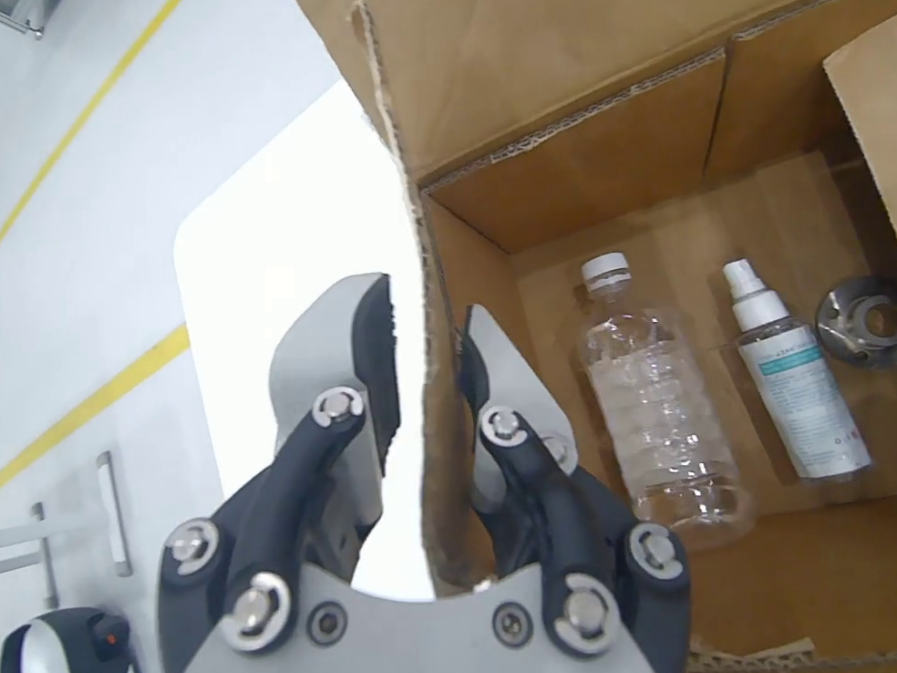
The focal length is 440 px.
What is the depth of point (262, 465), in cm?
48.9
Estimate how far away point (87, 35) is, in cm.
209.0
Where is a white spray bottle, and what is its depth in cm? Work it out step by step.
Location: (794, 387)
Edges: (737, 260), (844, 481)
Apparent span = sqrt((844 - 737)^2 + (481 - 260)^2) = 246 px
Actual span ≈ 14.1 cm
Depth = focal length * actual span / apparent span = 440 * 14.1 / 246 = 25.2 cm
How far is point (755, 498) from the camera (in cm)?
27.2
